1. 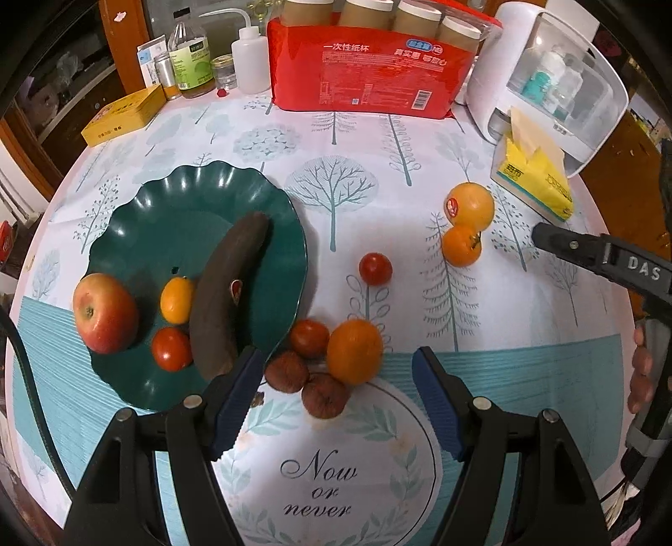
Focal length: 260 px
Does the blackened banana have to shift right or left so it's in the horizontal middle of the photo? right
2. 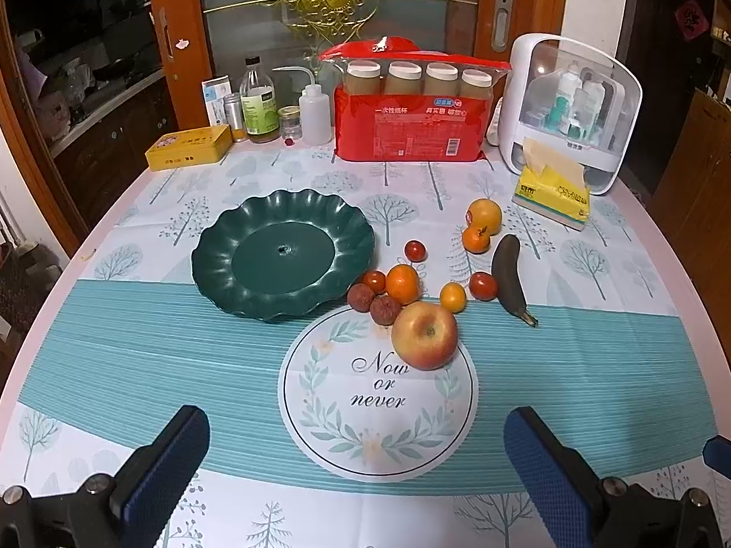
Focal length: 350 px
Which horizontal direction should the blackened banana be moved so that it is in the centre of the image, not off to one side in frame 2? left
